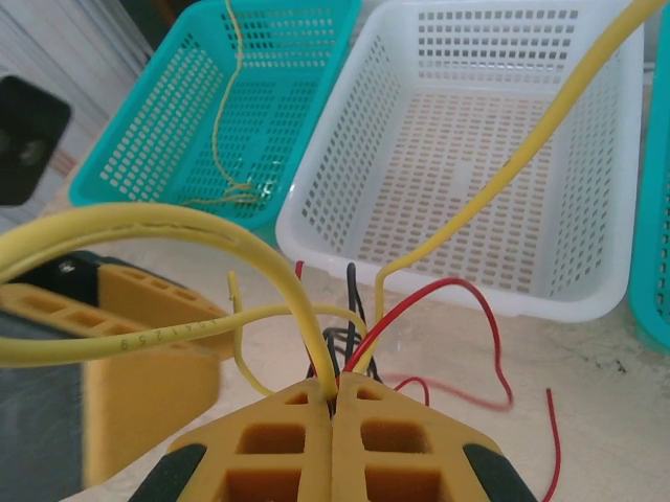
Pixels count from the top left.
The distance of the surface at x=592, y=281 from the surface at x=188, y=106 is about 0.532 meters.
The camera is separated from the surface at x=618, y=300 by 0.264 meters.
A straight line from the surface at x=196, y=441 to the surface at x=72, y=126 would be 0.793 meters long.
Between the surface at x=72, y=126 and the surface at x=619, y=70, the greater distance from the camera belongs to the surface at x=72, y=126.
The straight-line distance between the surface at x=456, y=349 and the surface at x=618, y=300 is 0.145 meters.
In terms of distance to the camera, between the surface at x=196, y=441 and the surface at x=188, y=106 the larger belongs to the surface at x=188, y=106.
Judging by eye, the surface at x=592, y=281 is 0.289 meters from the camera.
